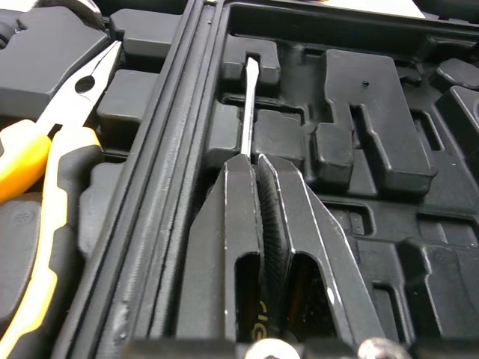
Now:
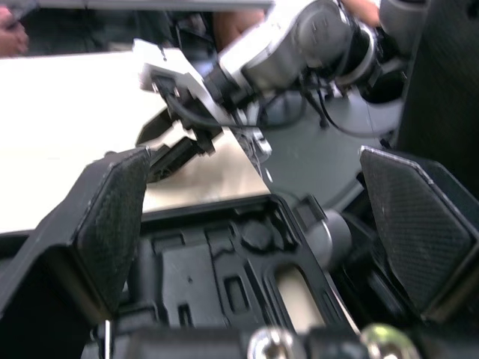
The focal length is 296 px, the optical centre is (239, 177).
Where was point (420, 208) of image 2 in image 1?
on the gripper
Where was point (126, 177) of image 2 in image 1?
on the gripper
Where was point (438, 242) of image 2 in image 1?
on the gripper
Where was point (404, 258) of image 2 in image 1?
on the gripper
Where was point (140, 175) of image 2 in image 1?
on the gripper
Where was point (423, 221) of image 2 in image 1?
on the gripper
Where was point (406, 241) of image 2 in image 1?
on the gripper
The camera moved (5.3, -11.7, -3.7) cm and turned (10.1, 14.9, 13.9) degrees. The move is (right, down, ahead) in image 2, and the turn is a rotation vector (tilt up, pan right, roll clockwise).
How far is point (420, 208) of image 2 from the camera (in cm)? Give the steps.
Same point in image 1: it moves with the camera, so can't triangulate
Depth ~ 7.0 cm
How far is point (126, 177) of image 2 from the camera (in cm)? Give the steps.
Same point in image 1: it moves with the camera, so can't triangulate
Depth ~ 7.7 cm
